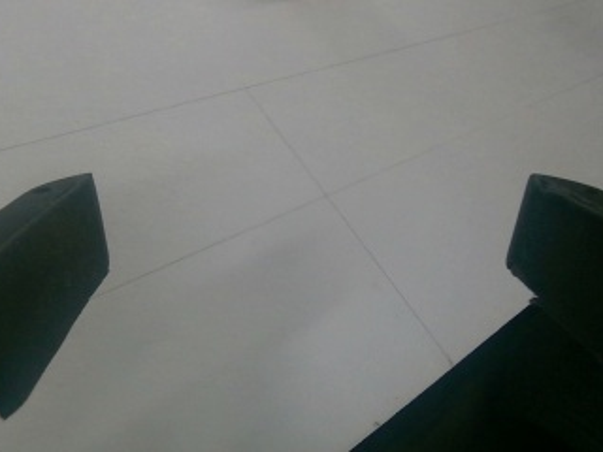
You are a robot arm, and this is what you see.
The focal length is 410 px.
- How far does the camera sit from the point at (590, 221)? Reply in plain English.
- Its depth is about 73 mm.
- Judge whether the point at (138, 226) lies more than 500 mm away from the camera. (yes/no)
- No
- From the viewpoint of this shot, is the point at (157, 294) under 80 mm away? (yes/no)
- No
- Tell me the distance from the camera to the point at (504, 338). Reply in plain English.
- Maybe 218 mm.
- Tell me the distance from the camera to the point at (560, 145). Reply in plain English.
- The depth is 316 mm.
- What distance separates the point at (253, 63) from the camera? Reply in plain English.
- Estimated at 274 mm.
- I'm wondering how far the point at (577, 381) is from the point at (157, 294). Reply in plain English.
- ~215 mm
